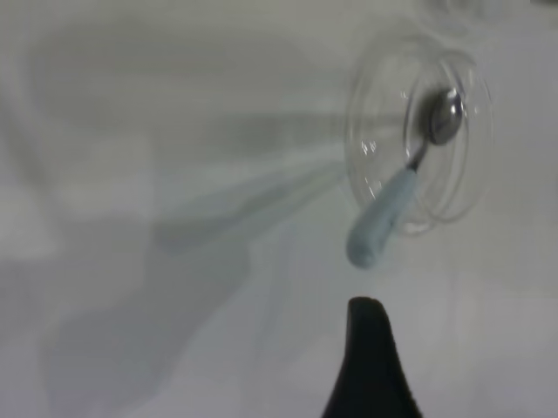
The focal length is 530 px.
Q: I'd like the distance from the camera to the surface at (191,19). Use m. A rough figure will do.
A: Around 0.17m
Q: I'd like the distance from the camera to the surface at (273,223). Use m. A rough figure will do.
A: Around 0.21m
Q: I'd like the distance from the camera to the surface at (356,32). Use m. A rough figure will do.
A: Around 0.23m
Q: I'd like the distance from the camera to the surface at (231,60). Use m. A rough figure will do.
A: Around 0.19m
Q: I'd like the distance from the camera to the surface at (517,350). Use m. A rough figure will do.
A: Around 0.38m
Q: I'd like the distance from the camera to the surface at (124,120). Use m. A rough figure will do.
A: Around 0.16m
